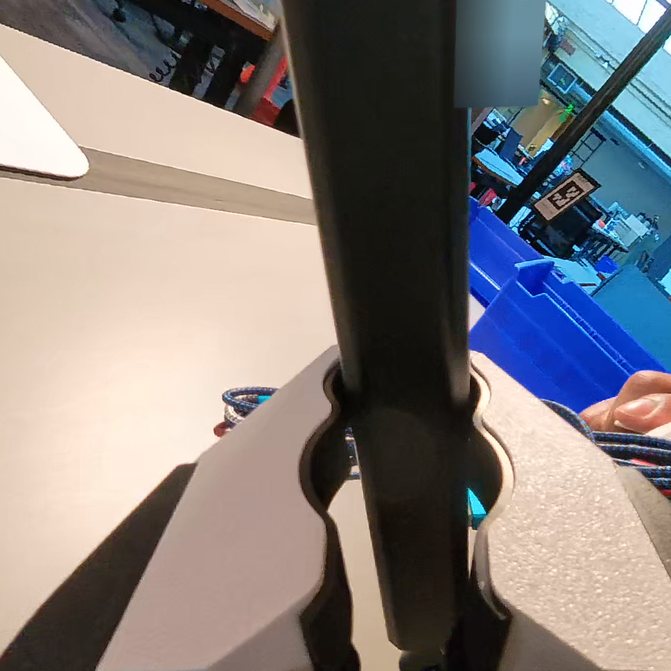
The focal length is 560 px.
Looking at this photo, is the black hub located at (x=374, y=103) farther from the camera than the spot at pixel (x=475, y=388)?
nope
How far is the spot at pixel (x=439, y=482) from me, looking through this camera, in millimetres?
113
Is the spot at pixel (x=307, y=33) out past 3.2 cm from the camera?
yep
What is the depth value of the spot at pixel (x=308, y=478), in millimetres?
90
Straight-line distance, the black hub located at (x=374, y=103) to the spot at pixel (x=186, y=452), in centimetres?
20.3
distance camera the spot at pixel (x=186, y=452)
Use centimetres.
25.0
